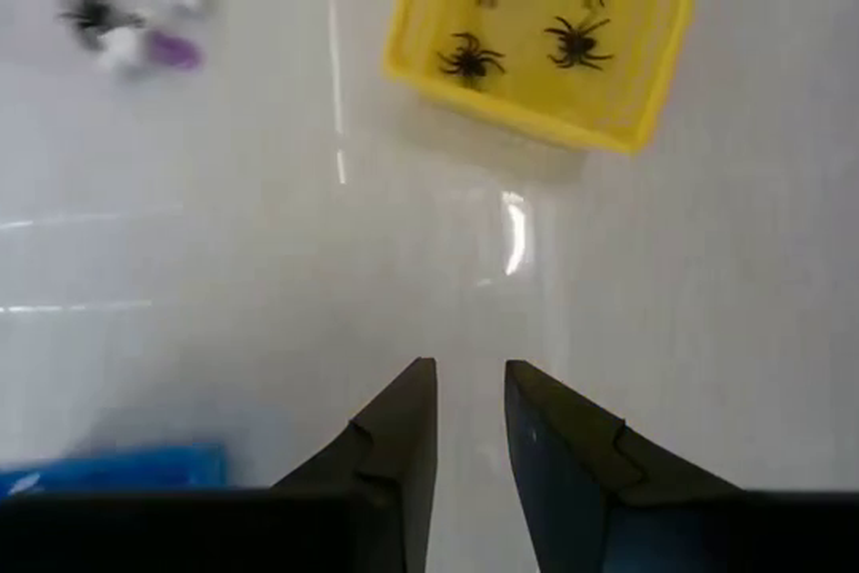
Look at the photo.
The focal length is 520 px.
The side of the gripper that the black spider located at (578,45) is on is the right.
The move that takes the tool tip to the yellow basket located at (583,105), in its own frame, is 2.7 inches to the right, 2.2 inches up and 6.9 inches forward.
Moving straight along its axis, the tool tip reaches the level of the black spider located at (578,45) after 7.4 inches.
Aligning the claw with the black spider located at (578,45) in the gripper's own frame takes 2.6 inches to the right and 3.3 inches up.
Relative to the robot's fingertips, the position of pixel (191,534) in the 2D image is lower.
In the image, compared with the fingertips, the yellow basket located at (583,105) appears higher.
